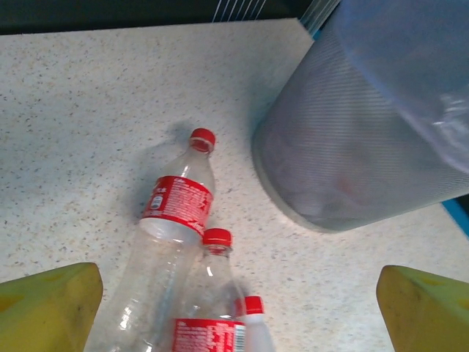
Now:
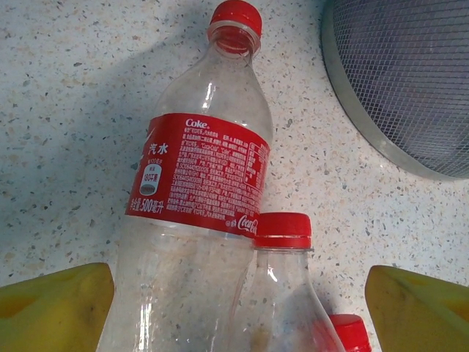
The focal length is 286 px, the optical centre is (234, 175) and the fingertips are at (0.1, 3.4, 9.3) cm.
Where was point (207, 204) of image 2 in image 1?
[181, 213]
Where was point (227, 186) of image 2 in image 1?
[190, 207]
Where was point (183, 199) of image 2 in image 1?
[170, 210]
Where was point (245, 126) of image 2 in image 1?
[202, 184]
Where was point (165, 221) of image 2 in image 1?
[162, 219]
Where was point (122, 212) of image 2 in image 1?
[132, 226]
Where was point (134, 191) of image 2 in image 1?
[147, 208]
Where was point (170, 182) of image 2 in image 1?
[165, 203]
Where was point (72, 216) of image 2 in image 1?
[106, 225]
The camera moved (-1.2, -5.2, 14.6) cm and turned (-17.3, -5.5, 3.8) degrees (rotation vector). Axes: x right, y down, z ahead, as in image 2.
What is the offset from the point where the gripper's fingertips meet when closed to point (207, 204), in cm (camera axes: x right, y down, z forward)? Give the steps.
Same point in image 1: (181, 213)
Lens distortion: small
Corrected for the turn = (181, 213) rotated by (17.3, 5.5, -3.8) degrees = (209, 129)
Shift in y = 129 - 204 = -75 px
Pixels from centre = 129 - 175 = -46 px
Depth = (focal length * move down - pixels from centre * move ahead) / shift = (286 * (-5.2) - (-46) * 14.6) / (-75) = (-1487.2 - (-671.6)) / (-75) = -815.6 / (-75) = 10.9 cm
Right of the camera = (x - centre x) * depth / focal length = (207 - 234) * 10.9 / 286 = -1.0 cm
Down from the camera = (y - centre y) * depth / focal length = (204 - 175) * 10.9 / 286 = 1.1 cm
From the fingertips = (right, down, depth) - fingertips = (-1.0, 1.1, 10.9) - (0.1, 3.4, 9.3) = (-1.1, -2.3, 1.6) cm
Between the fingers? no
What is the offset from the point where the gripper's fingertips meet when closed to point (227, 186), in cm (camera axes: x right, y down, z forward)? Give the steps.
Same point in image 1: (190, 207)
Lens distortion: small
Corrected for the turn = (190, 207) rotated by (17.3, 5.5, -3.8) degrees = (217, 122)
Shift in y = 122 - 186 = -64 px
Pixels from centre = 122 - 175 = -53 px
Depth = (focal length * move down - pixels from centre * move ahead) / shift = (286 * (-5.2) - (-53) * 14.6) / (-64) = (-1487.2 - (-773.8)) / (-64) = -713.4 / (-64) = 11.1 cm
Right of the camera = (x - centre x) * depth / focal length = (227 - 234) * 11.1 / 286 = -0.3 cm
Down from the camera = (y - centre y) * depth / focal length = (186 - 175) * 11.1 / 286 = 0.4 cm
From the fingertips = (right, down, depth) - fingertips = (-0.3, 0.4, 11.1) - (0.1, 3.4, 9.3) = (-0.4, -3.0, 1.8) cm
Between the fingers? no
